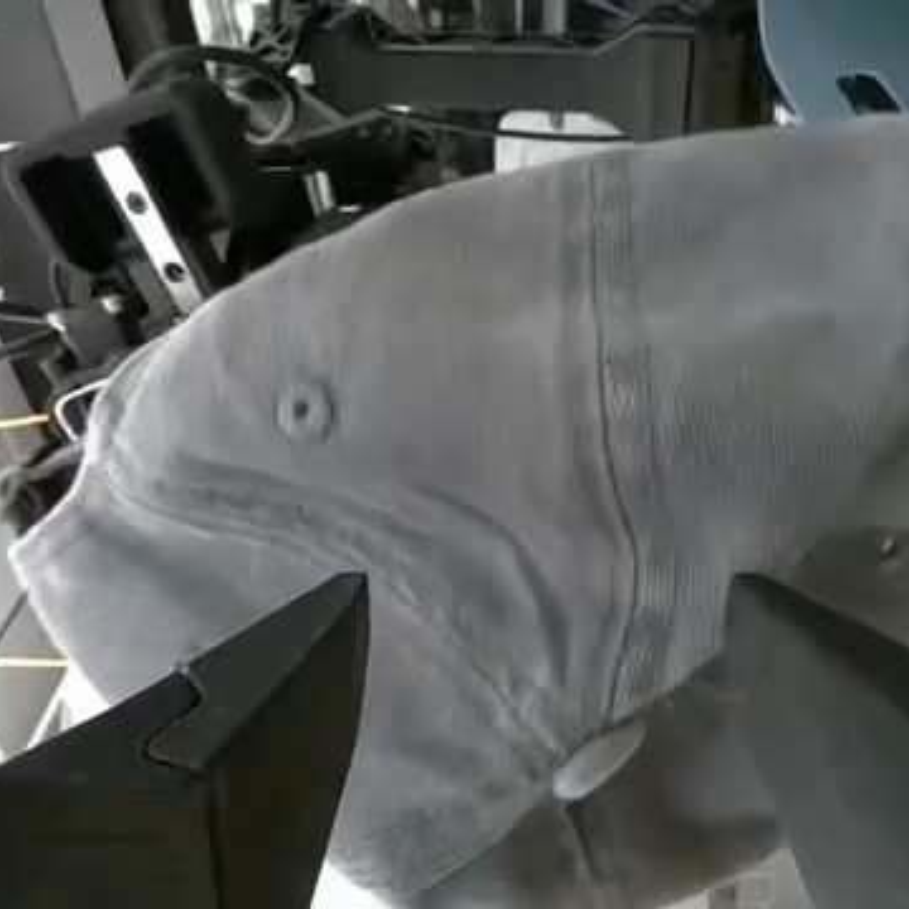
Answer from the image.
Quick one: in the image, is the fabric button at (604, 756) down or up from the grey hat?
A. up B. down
B
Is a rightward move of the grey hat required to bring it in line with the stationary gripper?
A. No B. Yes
A
